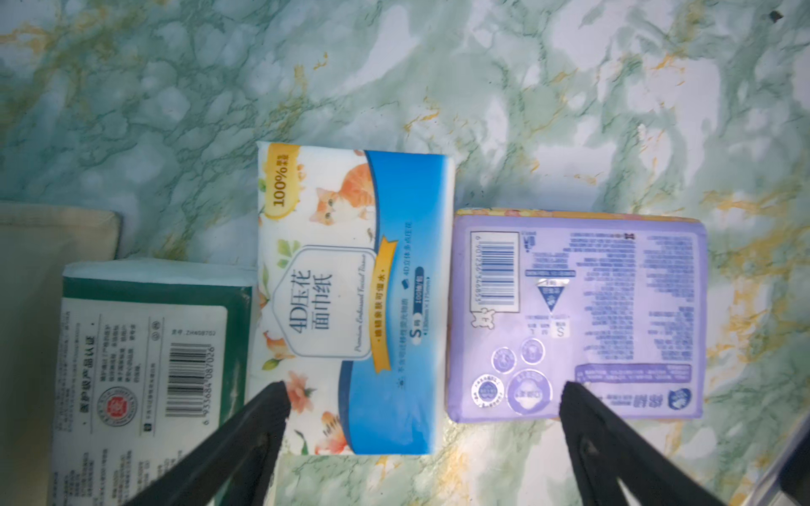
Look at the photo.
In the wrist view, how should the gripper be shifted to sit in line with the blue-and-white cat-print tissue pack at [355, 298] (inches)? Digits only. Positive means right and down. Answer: -1.2, -0.2
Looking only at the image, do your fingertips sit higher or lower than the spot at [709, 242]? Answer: lower
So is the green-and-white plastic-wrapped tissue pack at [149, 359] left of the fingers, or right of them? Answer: left
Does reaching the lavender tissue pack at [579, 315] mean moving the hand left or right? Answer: right
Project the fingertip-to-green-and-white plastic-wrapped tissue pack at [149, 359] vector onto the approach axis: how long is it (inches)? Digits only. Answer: 1.2
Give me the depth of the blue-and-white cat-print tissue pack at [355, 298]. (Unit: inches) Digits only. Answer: 5.2
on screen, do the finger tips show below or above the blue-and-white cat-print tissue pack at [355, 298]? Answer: below
